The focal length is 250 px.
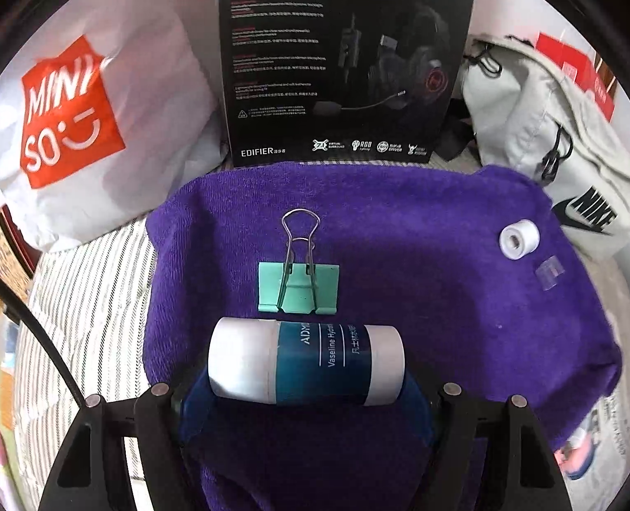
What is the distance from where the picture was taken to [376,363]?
0.09 metres

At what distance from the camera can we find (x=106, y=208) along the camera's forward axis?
0.451ft

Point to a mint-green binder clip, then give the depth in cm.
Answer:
(298, 288), 12.7 cm

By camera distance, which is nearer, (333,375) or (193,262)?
(333,375)

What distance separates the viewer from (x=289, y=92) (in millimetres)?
171

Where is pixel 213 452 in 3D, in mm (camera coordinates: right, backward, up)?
(-41, -73, -79)

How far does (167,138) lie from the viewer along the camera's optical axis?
0.464 ft

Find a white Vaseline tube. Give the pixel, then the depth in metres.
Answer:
(305, 363), 0.084 metres

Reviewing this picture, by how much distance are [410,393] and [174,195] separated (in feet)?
0.54

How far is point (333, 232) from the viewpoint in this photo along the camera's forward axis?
167mm

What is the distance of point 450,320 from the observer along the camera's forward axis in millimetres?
133

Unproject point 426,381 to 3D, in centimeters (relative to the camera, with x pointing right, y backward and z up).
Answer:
(4.1, -7.7, -4.5)

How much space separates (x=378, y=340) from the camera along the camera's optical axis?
92mm

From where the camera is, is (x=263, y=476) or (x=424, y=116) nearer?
(x=263, y=476)

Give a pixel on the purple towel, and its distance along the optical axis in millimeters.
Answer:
[433, 274], 154 millimeters

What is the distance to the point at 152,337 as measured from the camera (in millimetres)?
86

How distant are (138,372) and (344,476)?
4.83 inches

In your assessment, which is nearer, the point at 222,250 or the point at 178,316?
the point at 178,316

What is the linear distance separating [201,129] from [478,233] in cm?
24.5

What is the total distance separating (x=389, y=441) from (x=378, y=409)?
18 mm
